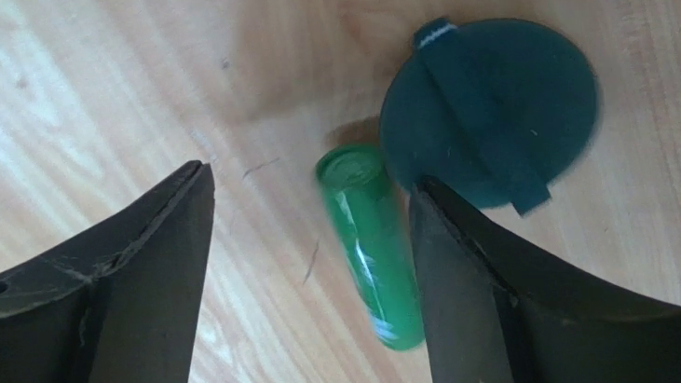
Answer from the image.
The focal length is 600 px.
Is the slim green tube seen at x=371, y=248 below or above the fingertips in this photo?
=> Below.
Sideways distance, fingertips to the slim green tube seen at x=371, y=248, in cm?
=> 1.6 centimetres right.
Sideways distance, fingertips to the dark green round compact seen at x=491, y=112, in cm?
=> 4.2 centimetres right.
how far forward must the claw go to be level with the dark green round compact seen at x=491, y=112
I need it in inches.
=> 0.3 inches.
